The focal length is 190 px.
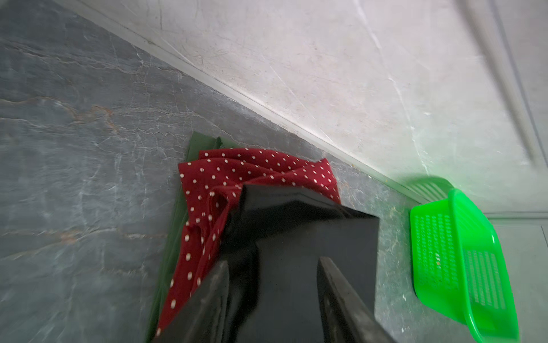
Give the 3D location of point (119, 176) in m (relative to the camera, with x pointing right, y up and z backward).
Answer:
(-0.139, -0.010, -0.172)

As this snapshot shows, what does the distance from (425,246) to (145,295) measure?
500 millimetres

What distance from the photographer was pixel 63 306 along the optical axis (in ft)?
0.455

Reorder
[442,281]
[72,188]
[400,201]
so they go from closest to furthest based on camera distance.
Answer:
[72,188]
[442,281]
[400,201]

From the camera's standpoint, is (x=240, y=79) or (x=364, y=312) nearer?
(x=364, y=312)

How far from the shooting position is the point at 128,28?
20.3 cm

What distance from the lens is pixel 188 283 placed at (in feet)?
0.431

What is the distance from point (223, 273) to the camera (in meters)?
0.089

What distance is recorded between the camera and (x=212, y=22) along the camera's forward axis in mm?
190

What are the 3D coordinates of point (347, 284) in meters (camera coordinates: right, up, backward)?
(0.030, -0.046, -0.078)

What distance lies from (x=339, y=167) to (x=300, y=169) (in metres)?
0.170

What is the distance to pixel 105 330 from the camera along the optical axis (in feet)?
0.483

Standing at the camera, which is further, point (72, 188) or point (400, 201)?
point (400, 201)

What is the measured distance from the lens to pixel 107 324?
0.149 meters

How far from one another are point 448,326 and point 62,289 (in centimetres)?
71.2

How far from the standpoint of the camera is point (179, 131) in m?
0.209

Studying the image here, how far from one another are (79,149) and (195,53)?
145 millimetres

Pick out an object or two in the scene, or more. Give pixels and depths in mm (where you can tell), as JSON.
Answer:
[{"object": "red polka-dot skirt", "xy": [237, 177], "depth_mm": 187}, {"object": "olive green skirt", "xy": [201, 142], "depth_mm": 218}, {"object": "black cloth", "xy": [311, 232]}]
